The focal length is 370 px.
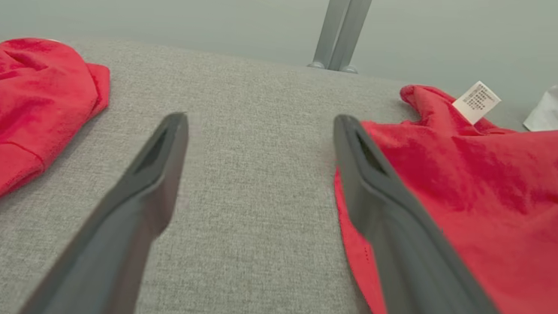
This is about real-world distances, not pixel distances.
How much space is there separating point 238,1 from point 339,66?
244 millimetres

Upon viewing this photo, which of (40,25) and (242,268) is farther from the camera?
(40,25)

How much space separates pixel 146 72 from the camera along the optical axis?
332 mm

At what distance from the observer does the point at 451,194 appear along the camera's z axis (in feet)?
0.839

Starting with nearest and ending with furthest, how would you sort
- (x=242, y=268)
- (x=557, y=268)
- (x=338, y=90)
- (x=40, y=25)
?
(x=242, y=268) < (x=557, y=268) < (x=338, y=90) < (x=40, y=25)

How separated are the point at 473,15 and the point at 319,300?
69.7 cm

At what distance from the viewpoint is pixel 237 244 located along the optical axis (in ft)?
0.690

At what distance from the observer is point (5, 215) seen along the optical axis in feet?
0.632

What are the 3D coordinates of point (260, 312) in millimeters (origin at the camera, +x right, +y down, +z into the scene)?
(-9, 74, 188)

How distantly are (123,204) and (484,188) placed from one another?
25.3 cm

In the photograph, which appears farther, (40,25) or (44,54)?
(40,25)

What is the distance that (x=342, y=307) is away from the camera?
19.9 cm

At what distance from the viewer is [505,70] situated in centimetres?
77.9

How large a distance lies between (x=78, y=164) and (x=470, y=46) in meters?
0.757

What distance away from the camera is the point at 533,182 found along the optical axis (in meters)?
0.253

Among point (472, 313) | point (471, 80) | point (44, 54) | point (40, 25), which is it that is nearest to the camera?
point (472, 313)

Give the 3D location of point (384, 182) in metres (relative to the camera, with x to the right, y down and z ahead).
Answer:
(0.023, 0.005, 0.083)

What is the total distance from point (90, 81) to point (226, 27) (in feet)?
1.465

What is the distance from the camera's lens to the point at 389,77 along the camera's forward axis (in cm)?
77.1

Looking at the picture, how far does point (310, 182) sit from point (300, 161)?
0.070 ft

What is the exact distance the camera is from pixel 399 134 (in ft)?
0.836

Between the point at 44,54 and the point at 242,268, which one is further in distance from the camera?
the point at 44,54

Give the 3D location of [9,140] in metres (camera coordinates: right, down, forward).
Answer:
(-0.161, -0.009, 0.205)
